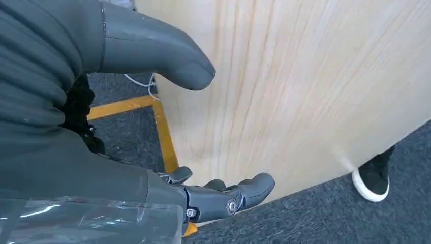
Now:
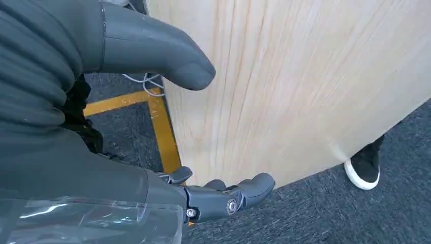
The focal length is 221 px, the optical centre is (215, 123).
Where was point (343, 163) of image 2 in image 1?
[350, 173]
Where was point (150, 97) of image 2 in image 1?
[154, 102]
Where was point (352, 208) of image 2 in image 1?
[360, 220]
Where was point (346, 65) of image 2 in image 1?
[356, 80]
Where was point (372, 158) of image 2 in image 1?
[382, 169]
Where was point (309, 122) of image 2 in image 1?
[315, 135]
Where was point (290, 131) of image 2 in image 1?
[296, 144]
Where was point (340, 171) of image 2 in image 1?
[347, 181]
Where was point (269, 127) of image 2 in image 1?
[273, 141]
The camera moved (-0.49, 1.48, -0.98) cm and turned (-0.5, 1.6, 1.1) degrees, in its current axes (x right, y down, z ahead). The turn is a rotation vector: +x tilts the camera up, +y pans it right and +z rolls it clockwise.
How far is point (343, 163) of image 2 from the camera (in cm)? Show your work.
Match in image 1: (350, 173)
Lens distortion: small
Without the rotation = (350, 173) rotated by (0.5, -1.6, -1.1) degrees = (342, 168)
Shift in y = 168 − 163 = 5 px, too small to triangulate
Depth ≈ 79.7 cm
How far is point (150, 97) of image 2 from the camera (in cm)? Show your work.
Match in image 1: (154, 102)
Lens distortion: small
Without the rotation = (154, 102) rotated by (0.5, -1.6, -1.1) degrees = (147, 101)
Shift in y = 101 − 97 = 4 px, too small to triangulate
Depth ≈ 88.3 cm
